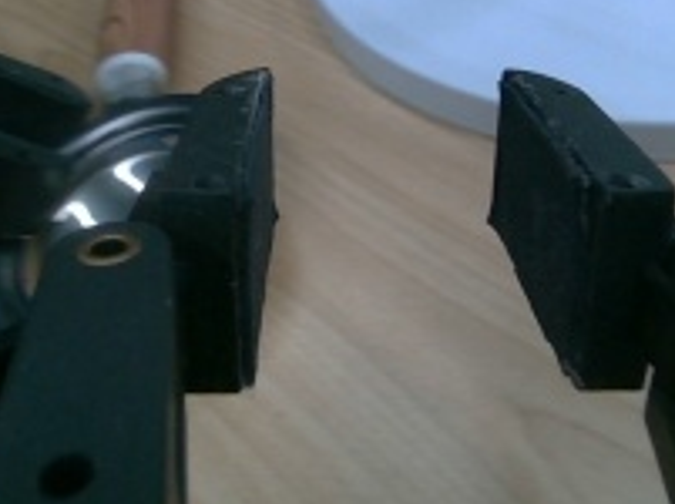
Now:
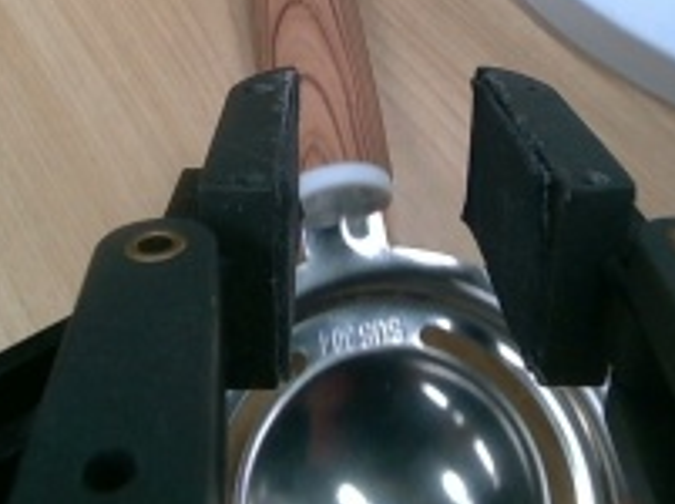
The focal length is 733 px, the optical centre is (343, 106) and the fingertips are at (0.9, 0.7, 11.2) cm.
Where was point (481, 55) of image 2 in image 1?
[349, 133]
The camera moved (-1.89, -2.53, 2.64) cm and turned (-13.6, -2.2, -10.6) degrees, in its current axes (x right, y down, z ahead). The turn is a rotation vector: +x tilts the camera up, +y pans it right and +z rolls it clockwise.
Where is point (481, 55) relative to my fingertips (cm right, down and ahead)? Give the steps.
Match in image 1: (349, 133)
Lens distortion: small
With the camera's turn undone = (349, 133) rotated by (13.6, 2.2, 10.6) degrees = (389, -39)
Parallax in y = -39 - 55 = -94 px
Pixels from centre = -39 - 106 = -145 px
Depth = (focal length × move down - pixels from centre × move ahead) / parallax = (733 × (-2.53) - (-145) × 2.64) / (-94) = (-1854.49 - (-382.8)) / (-94) = -1471.69 / (-94) = 15.7 cm
Right of the camera = (x - centre x) × depth / focal length = (481 - 343) × 15.7 / 733 = 3.0 cm
Down from the camera = (y - centre y) × depth / focal length = (55 - 106) × 15.7 / 733 = -1.1 cm
Offset = (right, down, depth) - fingertips = (3.0, -1.1, 15.7) - (0.9, 0.7, 11.2) = (2.1, -1.8, 4.5) cm
Between the fingers? no
